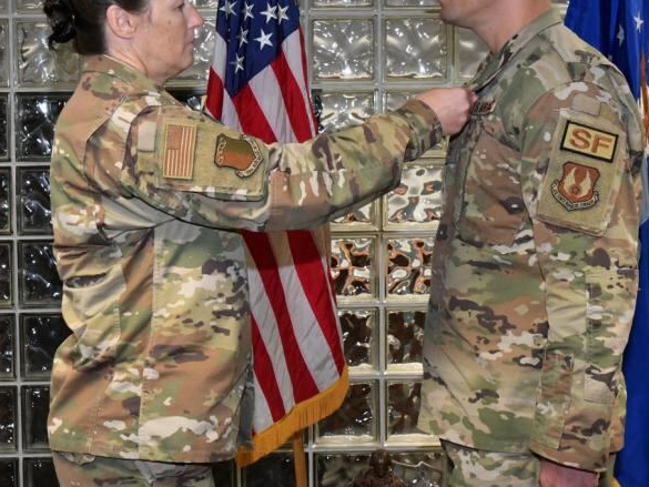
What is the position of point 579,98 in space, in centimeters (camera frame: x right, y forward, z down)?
(39, 177, -22)

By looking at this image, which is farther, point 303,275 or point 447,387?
point 303,275

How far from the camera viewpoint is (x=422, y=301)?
347 cm

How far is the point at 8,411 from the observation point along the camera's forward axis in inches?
135

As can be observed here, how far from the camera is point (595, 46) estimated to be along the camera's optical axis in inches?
96.2

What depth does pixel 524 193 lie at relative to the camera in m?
1.79

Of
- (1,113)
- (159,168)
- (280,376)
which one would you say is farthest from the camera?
(1,113)

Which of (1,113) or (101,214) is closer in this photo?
(101,214)

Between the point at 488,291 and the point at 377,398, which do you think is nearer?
the point at 488,291

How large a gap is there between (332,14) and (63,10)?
1.58 meters

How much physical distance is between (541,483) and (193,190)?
2.33 ft

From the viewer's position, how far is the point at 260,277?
2.65m

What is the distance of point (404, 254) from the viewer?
11.3ft

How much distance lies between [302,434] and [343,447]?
36cm

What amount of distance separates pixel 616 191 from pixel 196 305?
0.67 metres

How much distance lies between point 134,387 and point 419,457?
6.09 feet

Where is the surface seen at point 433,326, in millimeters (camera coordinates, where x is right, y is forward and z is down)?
(192, 2044, 147)

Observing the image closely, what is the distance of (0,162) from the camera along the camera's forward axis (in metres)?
3.33

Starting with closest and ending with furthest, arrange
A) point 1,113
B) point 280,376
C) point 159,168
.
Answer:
point 159,168 → point 280,376 → point 1,113

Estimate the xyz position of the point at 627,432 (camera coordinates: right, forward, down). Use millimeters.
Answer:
(615, 2372, 383)

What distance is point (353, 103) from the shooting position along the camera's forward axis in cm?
341

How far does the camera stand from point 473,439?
1.91 metres

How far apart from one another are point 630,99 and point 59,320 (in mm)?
2085
